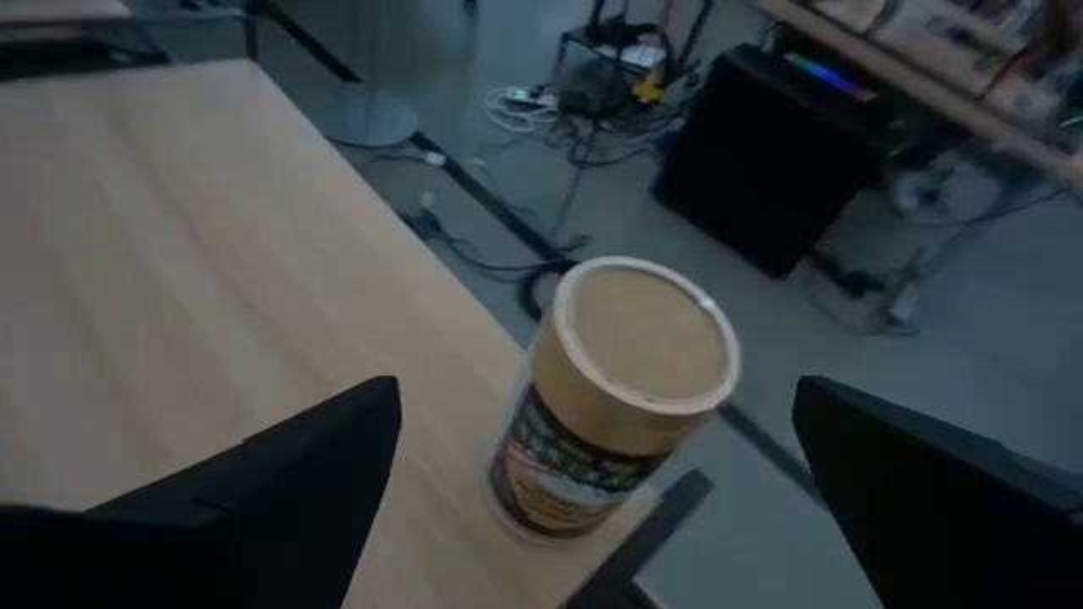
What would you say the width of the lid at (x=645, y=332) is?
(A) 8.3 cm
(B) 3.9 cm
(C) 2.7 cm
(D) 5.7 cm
(D) 5.7 cm
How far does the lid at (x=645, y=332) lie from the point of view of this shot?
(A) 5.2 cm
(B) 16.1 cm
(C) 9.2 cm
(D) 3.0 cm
(B) 16.1 cm
